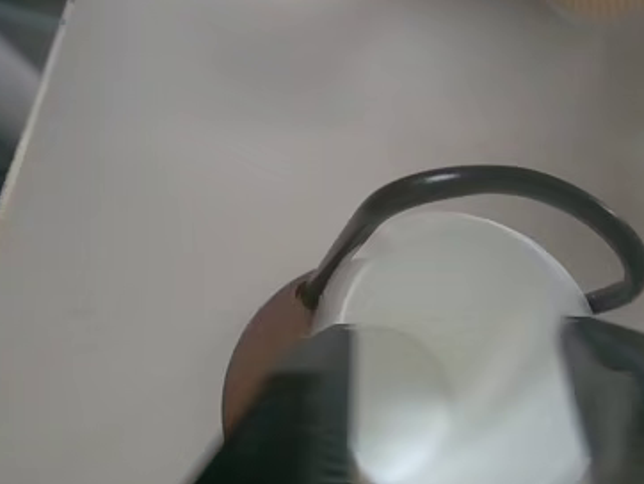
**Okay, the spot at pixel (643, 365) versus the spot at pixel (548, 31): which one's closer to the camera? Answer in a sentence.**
Looking at the spot at pixel (643, 365) and the spot at pixel (548, 31), the camera sits closer to the spot at pixel (643, 365).

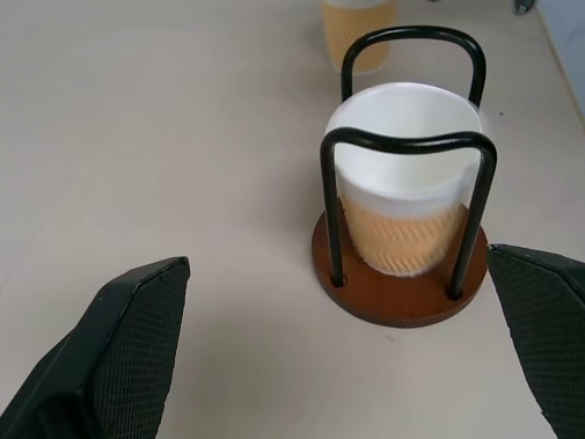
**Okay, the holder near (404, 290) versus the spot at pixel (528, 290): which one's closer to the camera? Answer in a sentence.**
Looking at the holder near (404, 290) and the spot at pixel (528, 290), the camera sits closer to the spot at pixel (528, 290).

